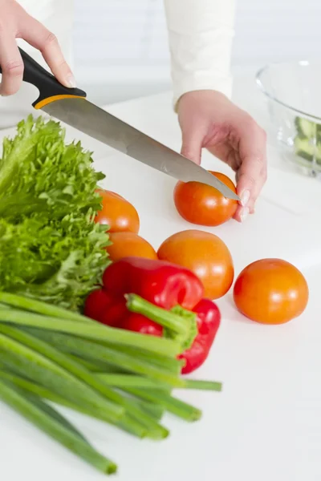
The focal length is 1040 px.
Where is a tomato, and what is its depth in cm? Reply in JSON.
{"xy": [270, 292], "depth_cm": 99.3}
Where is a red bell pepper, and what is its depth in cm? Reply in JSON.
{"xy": [152, 294], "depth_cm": 87.9}
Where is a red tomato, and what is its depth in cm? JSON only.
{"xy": [201, 259], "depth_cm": 100.8}
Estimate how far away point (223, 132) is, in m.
1.29
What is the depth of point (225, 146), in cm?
130.6
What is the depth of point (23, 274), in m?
0.89
